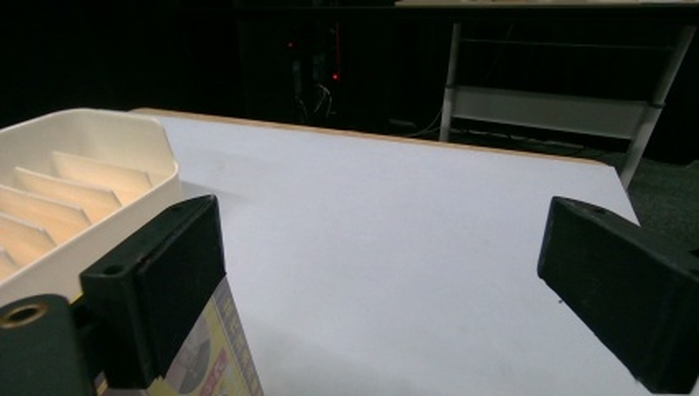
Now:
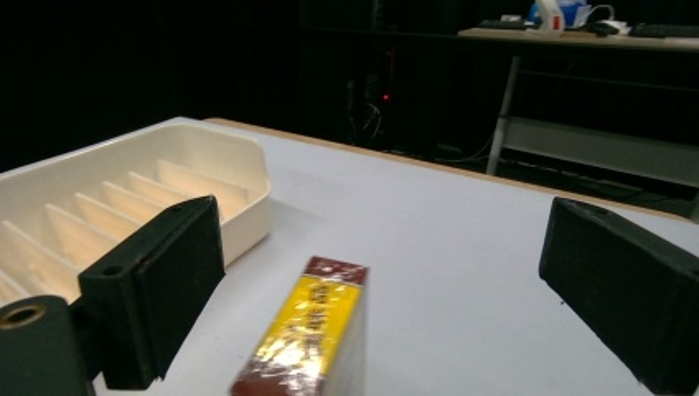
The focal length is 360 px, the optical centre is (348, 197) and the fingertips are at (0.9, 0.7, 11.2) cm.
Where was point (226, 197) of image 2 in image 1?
[127, 183]
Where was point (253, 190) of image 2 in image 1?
[156, 173]
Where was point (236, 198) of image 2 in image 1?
[138, 183]
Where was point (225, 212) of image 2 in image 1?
[123, 198]
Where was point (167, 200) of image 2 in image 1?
[62, 194]
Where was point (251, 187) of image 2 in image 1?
[154, 170]
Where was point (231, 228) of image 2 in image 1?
[131, 215]
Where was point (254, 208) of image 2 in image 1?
[159, 192]
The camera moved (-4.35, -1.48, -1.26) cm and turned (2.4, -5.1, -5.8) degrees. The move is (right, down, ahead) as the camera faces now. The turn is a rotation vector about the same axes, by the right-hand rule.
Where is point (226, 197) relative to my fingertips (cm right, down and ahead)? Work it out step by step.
Match in image 1: (127, 183)
Lens distortion: small
Without the rotation = (127, 183) rotated by (-2.4, 5.1, 5.8) degrees = (171, 179)
Disparity in x = 171 − 226 = -55 px
Pixels from centre = 171 − 348 = -177 px
Depth = (focal length × move right − pixels from centre × move ahead) ÷ disparity = (360 × (-4.35) − (-177) × (-1.26)) ÷ (-55) = (-1566 − 223.02) ÷ (-55) = -1789.02 ÷ (-55) = 32.5 cm
Right of the camera = (x − centre x) × depth ÷ focal length = (226 − 348) × 32.5 ÷ 360 = -11.0 cm
Down from the camera = (y − centre y) × depth ÷ focal length = (197 − 197) × 32.5 ÷ 360 = 0.0 cm
Offset = (right, down, depth) − fingertips = (-11.0, 0.0, 32.5) − (0.9, 0.7, 11.2) = (-11.9, -0.7, 21.3) cm
Would closing now pinch that exact spot? no
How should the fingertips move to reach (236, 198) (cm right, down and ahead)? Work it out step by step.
Match in image 1: (138, 183)
Lens distortion: small
Without the rotation = (138, 183) rotated by (-2.4, 5.1, 5.8) degrees = (181, 180)
Disparity in x = 181 − 236 = -55 px
Pixels from centre = 181 − 348 = -167 px
Depth = (focal length × move right − pixels from centre × move ahead) ÷ disparity = (360 × (-4.35) − (-167) × (-1.26)) ÷ (-55) = (-1566 − 210.42) ÷ (-55) = -1776.42 ÷ (-55) = 32.3 cm
Right of the camera = (x − centre x) × depth ÷ focal length = (236 − 348) × 32.3 ÷ 360 = -10.0 cm
Down from the camera = (y − centre y) × depth ÷ focal length = (198 − 197) × 32.3 ÷ 360 = 0.1 cm
Offset = (right, down, depth) − fingertips = (-10.0, 0.1, 32.3) − (0.9, 0.7, 11.2) = (-10.9, -0.6, 21.1) cm
Would closing now pinch that exact spot? no
